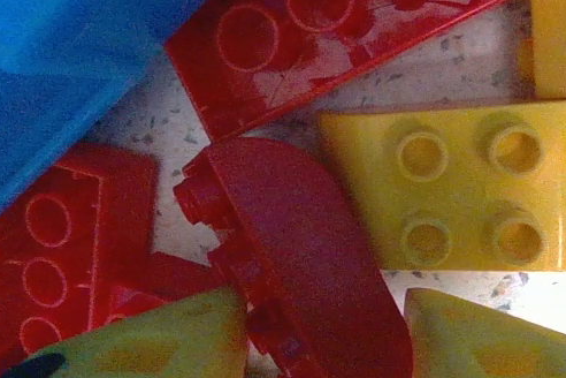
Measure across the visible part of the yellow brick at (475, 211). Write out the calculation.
True size ≈ 3.0 cm
Edges: (470, 109), (479, 269)
Apparent size = sqrt((479 - 470)^2 + (269 - 109)^2) = 160 px
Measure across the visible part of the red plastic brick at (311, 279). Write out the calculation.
True size ≈ 2.4 cm
Edges: (249, 313), (370, 249)
Apparent size = sqrt((370 - 249)^2 + (313 - 249)^2) = 137 px
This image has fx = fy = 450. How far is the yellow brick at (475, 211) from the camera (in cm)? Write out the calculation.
Distance from the camera = focal length * true size / apparent size = 450 * 3.0 / 160 = 8.4 cm
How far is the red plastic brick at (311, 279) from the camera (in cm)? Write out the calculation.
Distance from the camera = focal length * true size / apparent size = 450 * 2.4 / 137 = 7.9 cm
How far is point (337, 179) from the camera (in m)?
0.09
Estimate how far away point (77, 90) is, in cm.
8.1
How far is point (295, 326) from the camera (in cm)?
7.1
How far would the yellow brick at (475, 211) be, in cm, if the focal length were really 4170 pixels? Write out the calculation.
Distance from the camera = focal length * true size / apparent size = 4170 * 3.0 / 160 = 78.2 cm
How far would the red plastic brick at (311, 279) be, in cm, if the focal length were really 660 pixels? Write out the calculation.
Distance from the camera = focal length * true size / apparent size = 660 * 2.4 / 137 = 11.6 cm
